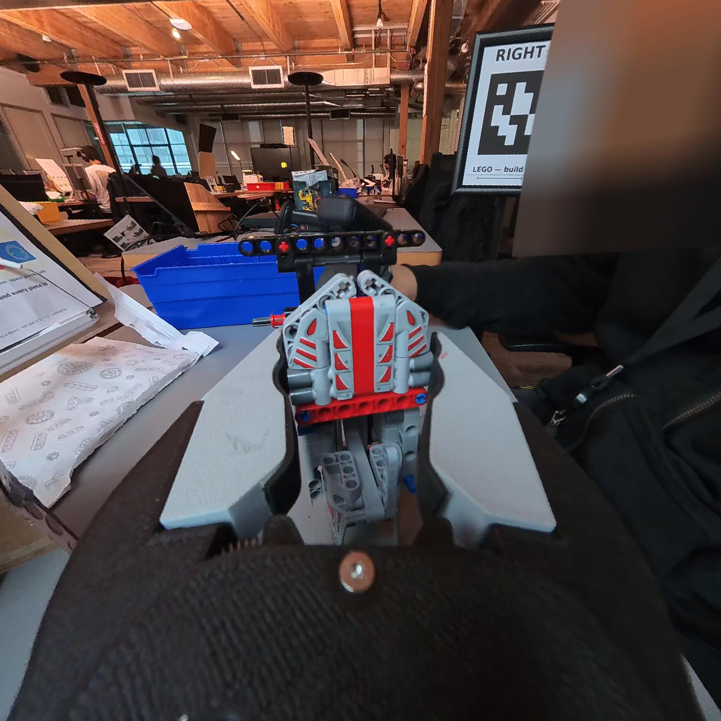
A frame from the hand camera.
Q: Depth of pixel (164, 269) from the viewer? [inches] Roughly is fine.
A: 17 in
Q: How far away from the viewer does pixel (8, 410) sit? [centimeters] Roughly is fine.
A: 28 cm
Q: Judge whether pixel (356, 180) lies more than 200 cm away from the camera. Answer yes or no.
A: Yes
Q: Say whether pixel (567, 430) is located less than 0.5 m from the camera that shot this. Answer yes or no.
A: Yes
